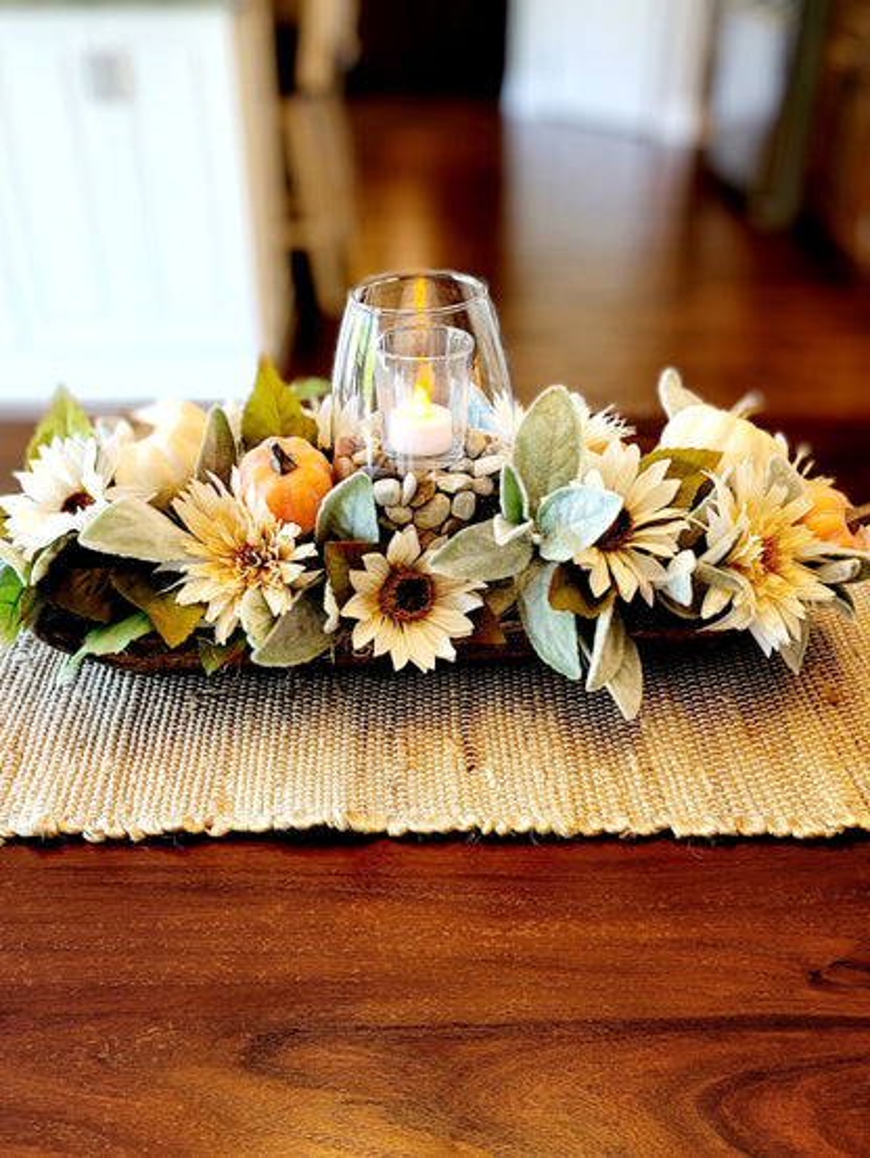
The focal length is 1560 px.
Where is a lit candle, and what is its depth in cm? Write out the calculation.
Pixel: (419, 427)
Endpoints: (415, 456), (425, 387)
Span in the image = sqrt((425 - 415)**2 + (456 - 387)**2) = 70 px
Real span ~ 4.2 cm
Distance from the camera = focal length * real span / span in the image = 1560 * 4.2 / 70 = 93.6 cm
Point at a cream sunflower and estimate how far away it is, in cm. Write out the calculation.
Pixel: (760, 559)
Endpoints: (749, 460), (768, 655)
Span in the image = sqrt((768 - 749)**2 + (655 - 460)**2) = 196 px
Real span ~ 11.3 cm
Distance from the camera = focal length * real span / span in the image = 1560 * 11.3 / 196 = 89.9 cm
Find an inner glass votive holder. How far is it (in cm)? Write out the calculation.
Pixel: (423, 394)
Endpoints: (421, 465), (425, 327)
Span in the image = sqrt((425 - 421)**2 + (465 - 327)**2) = 138 px
Real span ~ 8.3 cm
Distance from the camera = focal length * real span / span in the image = 1560 * 8.3 / 138 = 93.8 cm
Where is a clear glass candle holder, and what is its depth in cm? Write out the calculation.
Pixel: (423, 400)
Endpoints: (410, 272), (436, 538)
Span in the image = sqrt((436 - 410)**2 + (538 - 272)**2) = 267 px
Real span ~ 16.2 cm
Distance from the camera = focal length * real span / span in the image = 1560 * 16.2 / 267 = 94.7 cm
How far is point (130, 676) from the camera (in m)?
0.984
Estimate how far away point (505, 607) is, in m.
0.910
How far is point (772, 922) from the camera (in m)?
0.830
